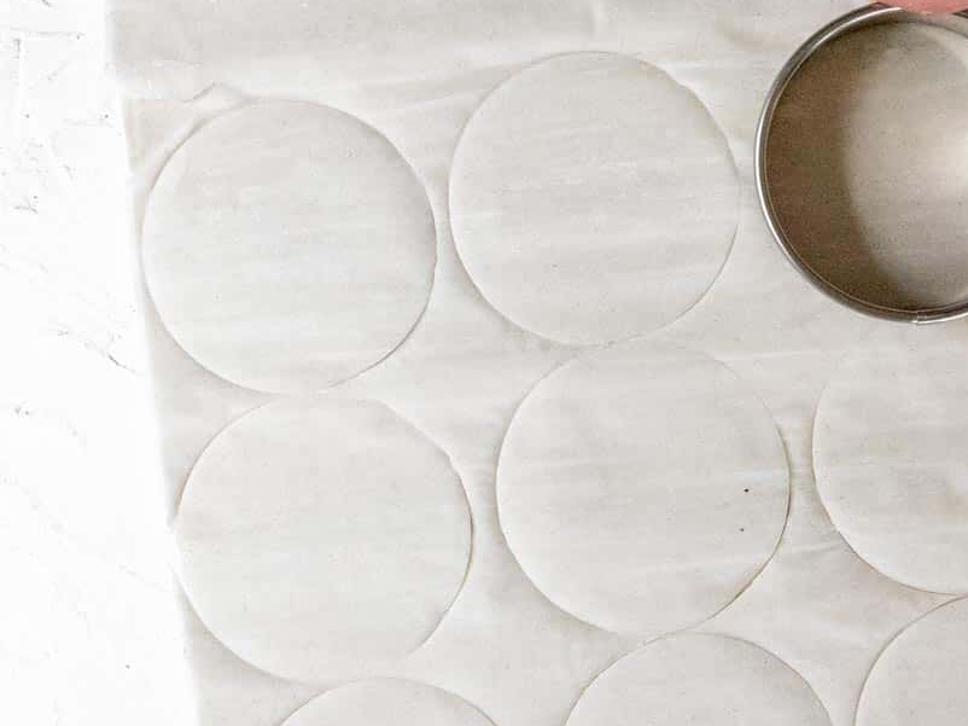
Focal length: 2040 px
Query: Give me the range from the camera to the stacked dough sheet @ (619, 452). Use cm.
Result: 42.2
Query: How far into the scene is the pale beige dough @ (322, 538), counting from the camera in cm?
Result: 41.9
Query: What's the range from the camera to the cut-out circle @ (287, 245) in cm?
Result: 42.1
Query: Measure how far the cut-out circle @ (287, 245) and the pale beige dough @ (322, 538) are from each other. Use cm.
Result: 6.0
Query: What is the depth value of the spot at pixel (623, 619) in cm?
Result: 42.1
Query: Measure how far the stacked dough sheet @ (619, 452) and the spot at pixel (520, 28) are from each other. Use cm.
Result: 9.0
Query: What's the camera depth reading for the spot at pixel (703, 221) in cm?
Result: 42.3
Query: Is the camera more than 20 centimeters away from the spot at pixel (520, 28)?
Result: Yes
